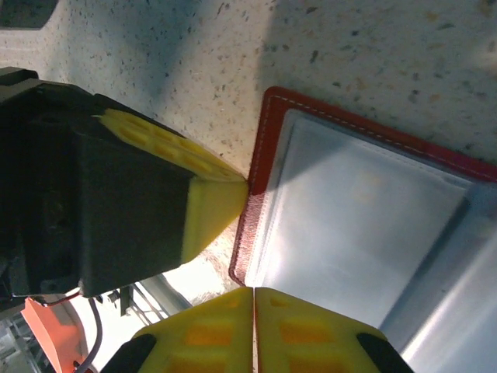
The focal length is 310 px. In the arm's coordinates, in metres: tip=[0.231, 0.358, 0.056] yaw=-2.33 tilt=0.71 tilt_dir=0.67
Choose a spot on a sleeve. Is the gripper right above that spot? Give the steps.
Sleeve: at (349, 225)
Spot straight below the gripper: (314, 251)
Gap right in the image ≈ 0.013 m
Gap up in the image ≈ 0.017 m
Image right, in the arm's axes = (cos(yaw), sin(yaw)) = (cos(-2.33), sin(-2.33)) = (-0.688, -0.725)
Image up, in the arm's axes = (-sin(yaw), cos(yaw)) = (0.725, -0.688)
Move = gap right × image right + gap up × image up = 0.013 × (-0.688, -0.725) + 0.017 × (0.725, -0.688) = (0.003, -0.021) m
Goal = tip + move = (0.231, 0.358) + (0.003, -0.021) = (0.234, 0.337) m
Length of the move = √(0.003² + (-0.021)²) = 0.021 m
Lined up (within 0.02 m)? 0.021 ≥ 0.02, so no
